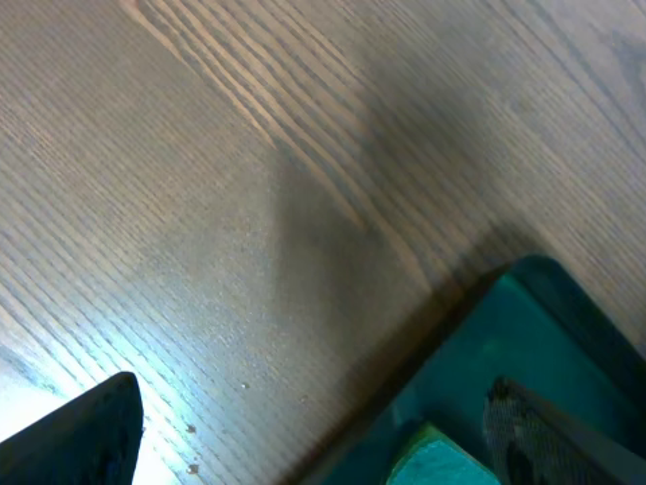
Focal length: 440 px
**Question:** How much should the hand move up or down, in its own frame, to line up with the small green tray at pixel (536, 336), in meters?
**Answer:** Down 0.108 meters

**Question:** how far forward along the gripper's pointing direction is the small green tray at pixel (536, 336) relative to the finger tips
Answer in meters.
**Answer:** 0.159 meters

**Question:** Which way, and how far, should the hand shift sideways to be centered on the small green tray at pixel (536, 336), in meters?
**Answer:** Right 0.146 meters

